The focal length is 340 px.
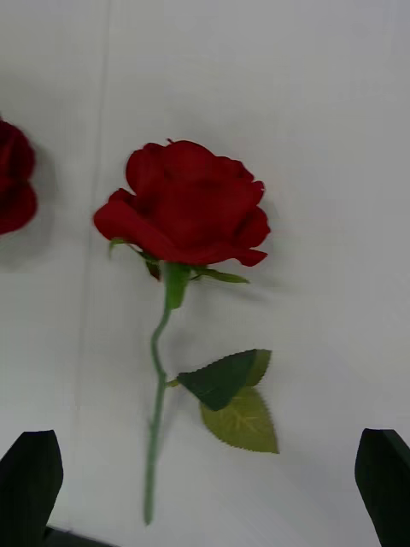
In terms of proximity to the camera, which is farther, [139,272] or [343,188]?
[139,272]

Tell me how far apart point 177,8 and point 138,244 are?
0.14m

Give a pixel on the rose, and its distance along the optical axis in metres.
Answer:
(183,206), 0.160 metres

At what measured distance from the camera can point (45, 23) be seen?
0.700ft

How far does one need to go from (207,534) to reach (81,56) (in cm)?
38.6

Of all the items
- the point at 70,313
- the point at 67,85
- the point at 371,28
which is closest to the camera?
the point at 371,28

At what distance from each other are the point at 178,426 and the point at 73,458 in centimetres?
10.8

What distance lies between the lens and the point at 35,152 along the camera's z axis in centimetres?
23.4

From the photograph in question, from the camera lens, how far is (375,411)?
240 millimetres

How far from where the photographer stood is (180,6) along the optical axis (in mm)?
199

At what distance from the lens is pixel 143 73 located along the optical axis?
0.692 feet

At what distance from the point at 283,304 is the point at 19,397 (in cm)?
23.8

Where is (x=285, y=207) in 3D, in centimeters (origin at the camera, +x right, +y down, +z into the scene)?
(5.5, -4.3, 21.6)

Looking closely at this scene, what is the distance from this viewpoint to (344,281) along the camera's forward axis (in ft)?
0.73

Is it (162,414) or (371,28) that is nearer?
(371,28)

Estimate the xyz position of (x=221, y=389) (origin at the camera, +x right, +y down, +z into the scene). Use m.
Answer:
(0.012, 0.065, 0.191)

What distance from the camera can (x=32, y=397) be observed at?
11.29 inches

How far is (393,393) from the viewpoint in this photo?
0.23m
